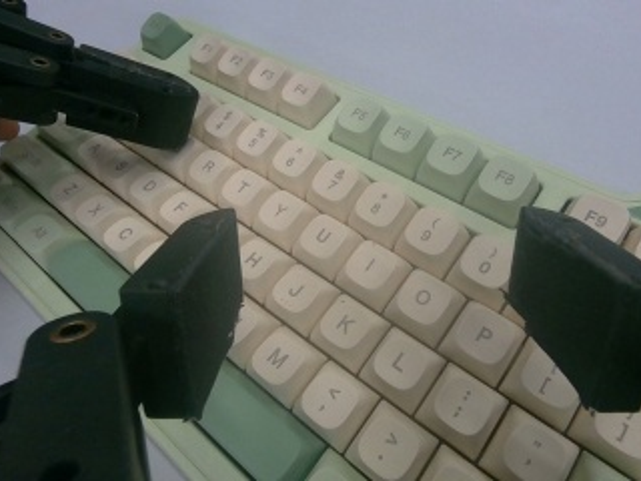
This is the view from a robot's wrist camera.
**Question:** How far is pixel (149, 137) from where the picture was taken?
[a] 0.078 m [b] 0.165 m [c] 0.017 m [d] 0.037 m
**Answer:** b

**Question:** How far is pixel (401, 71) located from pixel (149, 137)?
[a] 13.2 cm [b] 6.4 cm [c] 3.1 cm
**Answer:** a

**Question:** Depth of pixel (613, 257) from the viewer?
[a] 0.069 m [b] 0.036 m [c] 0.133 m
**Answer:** a

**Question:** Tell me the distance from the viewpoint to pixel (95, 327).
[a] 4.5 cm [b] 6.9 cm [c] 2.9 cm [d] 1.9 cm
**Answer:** b

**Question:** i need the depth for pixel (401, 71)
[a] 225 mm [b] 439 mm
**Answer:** a

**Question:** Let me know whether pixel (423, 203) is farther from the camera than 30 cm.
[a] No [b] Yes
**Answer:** a

